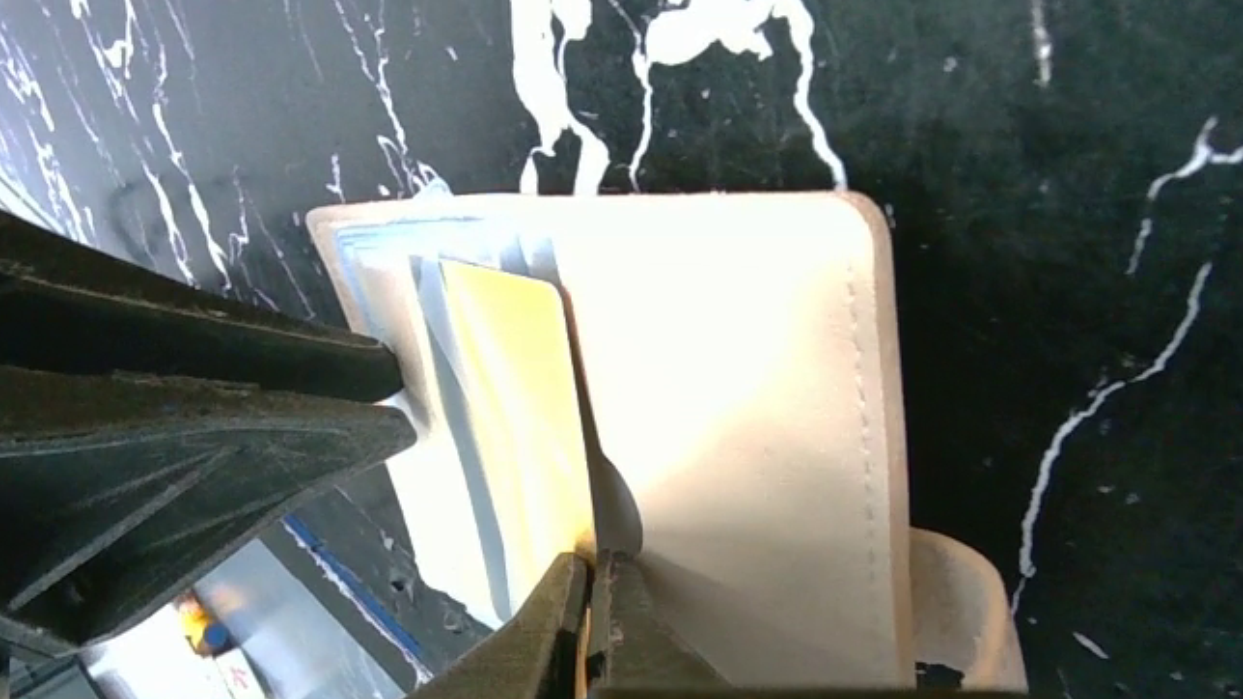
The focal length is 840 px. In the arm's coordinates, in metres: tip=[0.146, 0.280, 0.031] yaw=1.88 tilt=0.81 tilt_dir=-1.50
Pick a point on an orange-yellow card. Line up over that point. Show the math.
Orange-yellow card: at (514, 385)
Going straight down, the gripper lands at: (661, 518)
Error right in the picture ≈ -0.026 m
Error up in the picture ≈ 0.023 m
Picture right, in the arm's axes = (cos(yaw), sin(yaw)) = (cos(1.88), sin(1.88)) = (-0.304, 0.953)
Picture up, in the arm's axes = (-sin(yaw), cos(yaw)) = (-0.953, -0.304)
Move = error right × picture right + error up × picture up = -0.026 × (-0.304, 0.953) + 0.023 × (-0.953, -0.304) = (-0.014, -0.032) m
New position = tip + move = (0.146, 0.280) + (-0.014, -0.032) = (0.132, 0.248) m
Distance to move = √((-0.014)² + (-0.032)²) = 0.035 m
Lined up before the move (within 0.02 m)? 0.035 ≥ 0.02, so no
